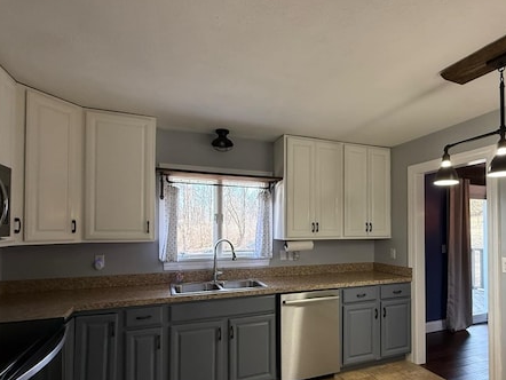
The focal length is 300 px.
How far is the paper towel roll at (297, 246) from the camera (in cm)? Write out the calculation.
Edges: (284, 246), (314, 245)
Real size: about 31.8 cm
Size in the image = sqrt((314 - 284)^2 + (246 - 245)^2) = 30 px
Depth = focal length * real size / size in the image = 300 * 31.8 / 30 = 318.0 cm
